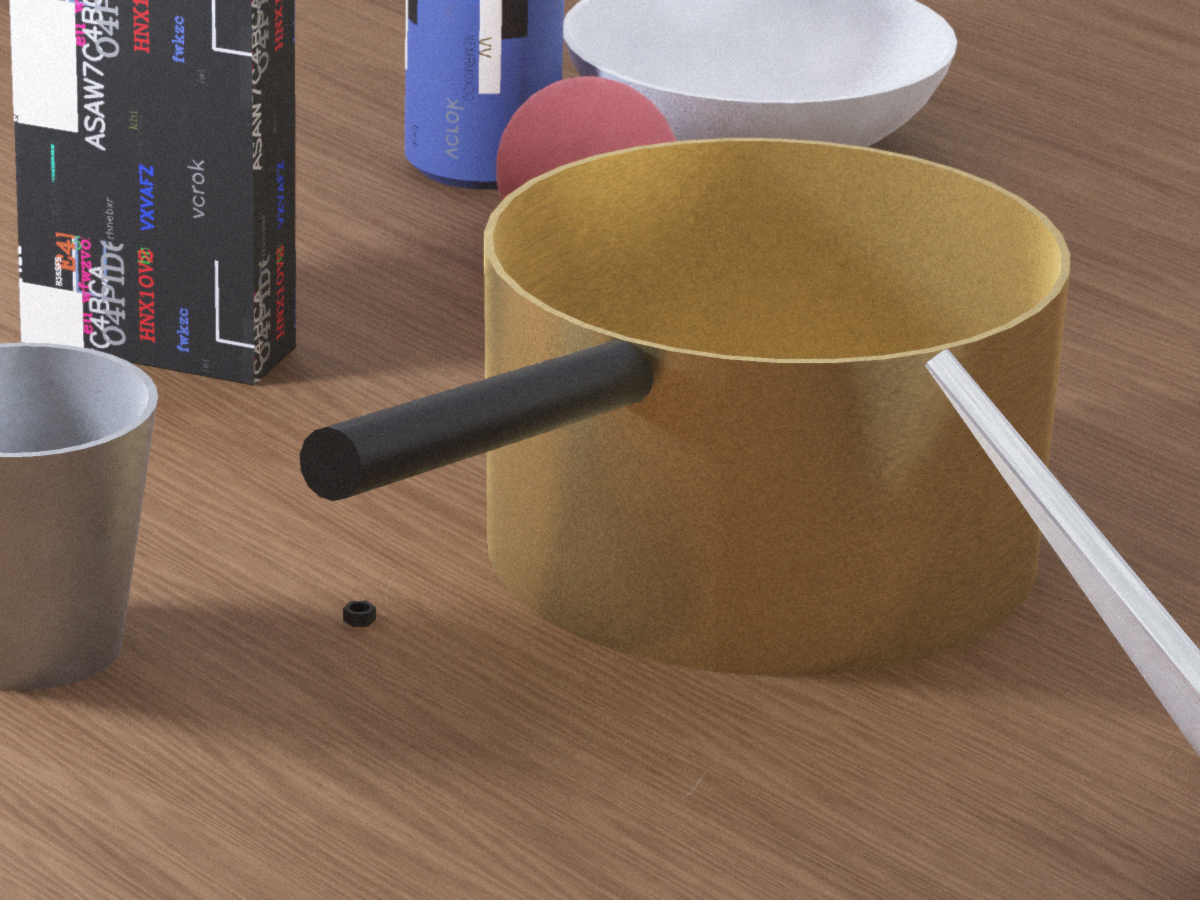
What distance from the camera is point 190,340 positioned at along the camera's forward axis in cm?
162.4

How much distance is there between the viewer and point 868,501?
1.399 metres

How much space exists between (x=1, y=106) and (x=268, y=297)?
1.023ft

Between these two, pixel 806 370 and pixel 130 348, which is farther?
pixel 130 348

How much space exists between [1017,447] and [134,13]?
52.1 centimetres

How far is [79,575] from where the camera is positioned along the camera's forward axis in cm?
138.3

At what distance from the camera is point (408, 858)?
1310 mm

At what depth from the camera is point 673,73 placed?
6.259 feet

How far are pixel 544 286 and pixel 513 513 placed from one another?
4.20 inches

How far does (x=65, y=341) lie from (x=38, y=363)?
216 millimetres

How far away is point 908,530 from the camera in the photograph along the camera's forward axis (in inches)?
55.53

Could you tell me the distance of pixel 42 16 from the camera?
159.1 centimetres

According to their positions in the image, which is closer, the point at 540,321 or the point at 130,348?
the point at 540,321

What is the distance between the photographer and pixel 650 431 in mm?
1394

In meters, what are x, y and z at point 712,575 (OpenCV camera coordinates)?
(0.037, 0.041, 1.409)

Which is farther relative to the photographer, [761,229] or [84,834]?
[761,229]

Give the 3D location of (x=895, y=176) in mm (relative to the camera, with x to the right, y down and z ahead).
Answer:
(106, -98, 1543)
